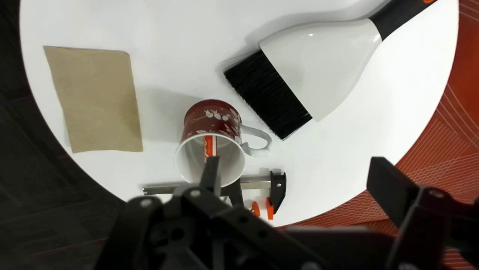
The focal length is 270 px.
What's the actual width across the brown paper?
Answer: 4.3 inches.
